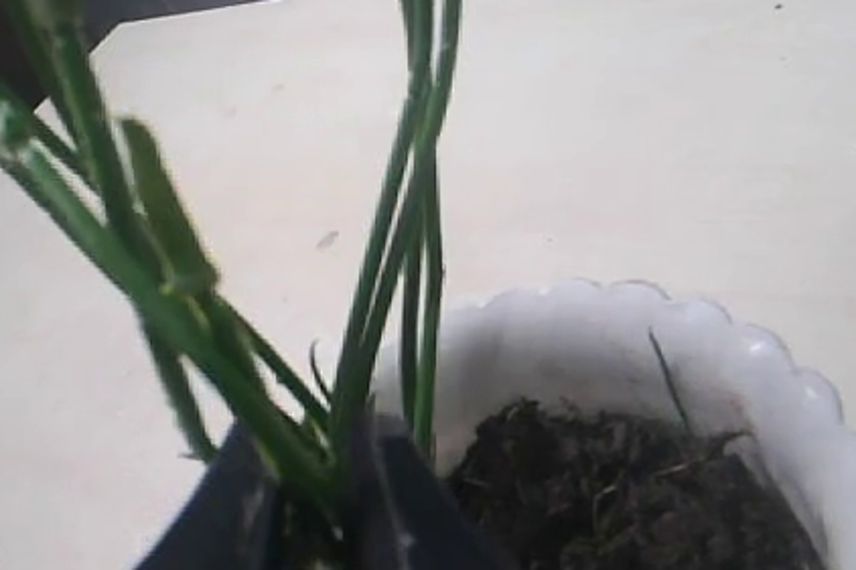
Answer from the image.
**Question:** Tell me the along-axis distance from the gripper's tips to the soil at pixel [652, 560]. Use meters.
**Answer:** roughly 0.040 m

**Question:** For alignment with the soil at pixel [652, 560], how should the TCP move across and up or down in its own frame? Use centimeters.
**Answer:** 5.7 cm right and 4.3 cm down

